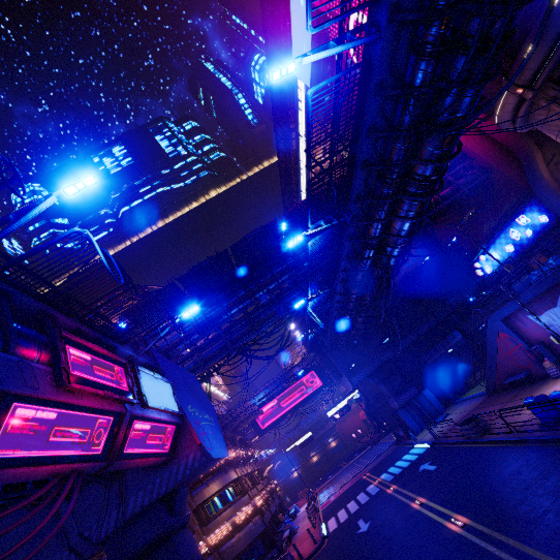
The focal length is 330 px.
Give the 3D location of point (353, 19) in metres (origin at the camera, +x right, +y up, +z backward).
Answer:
(5.17, 18.02, -23.71)

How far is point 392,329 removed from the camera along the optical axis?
1475 inches

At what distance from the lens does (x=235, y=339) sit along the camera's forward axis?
84.3 feet

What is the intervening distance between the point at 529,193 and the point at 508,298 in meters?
9.50

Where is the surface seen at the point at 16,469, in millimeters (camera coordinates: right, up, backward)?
(-5348, -3864, -6633)

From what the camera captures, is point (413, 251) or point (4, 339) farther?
point (413, 251)

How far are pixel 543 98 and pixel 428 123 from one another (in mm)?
11331

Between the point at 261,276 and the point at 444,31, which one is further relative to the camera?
the point at 261,276

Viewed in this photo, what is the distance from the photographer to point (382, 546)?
1513 cm

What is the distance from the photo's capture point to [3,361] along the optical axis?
672cm

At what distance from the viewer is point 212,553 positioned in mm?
25443

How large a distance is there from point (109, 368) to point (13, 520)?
38.9 ft

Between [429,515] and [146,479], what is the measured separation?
12836 millimetres

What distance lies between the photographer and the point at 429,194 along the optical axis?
47.8ft

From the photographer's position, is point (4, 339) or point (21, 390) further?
point (4, 339)

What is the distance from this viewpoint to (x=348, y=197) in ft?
49.4

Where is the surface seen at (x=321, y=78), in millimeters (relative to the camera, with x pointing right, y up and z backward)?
(5595, 26476, -44745)

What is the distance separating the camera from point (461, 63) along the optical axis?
987 cm

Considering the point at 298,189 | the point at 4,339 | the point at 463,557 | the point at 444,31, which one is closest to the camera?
the point at 4,339

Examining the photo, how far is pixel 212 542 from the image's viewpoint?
2498cm

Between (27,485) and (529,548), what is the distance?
15606 mm

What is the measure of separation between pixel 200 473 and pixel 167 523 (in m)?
2.66

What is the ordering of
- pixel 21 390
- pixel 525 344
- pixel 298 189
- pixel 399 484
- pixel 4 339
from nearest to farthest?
pixel 21 390 < pixel 4 339 < pixel 525 344 < pixel 399 484 < pixel 298 189
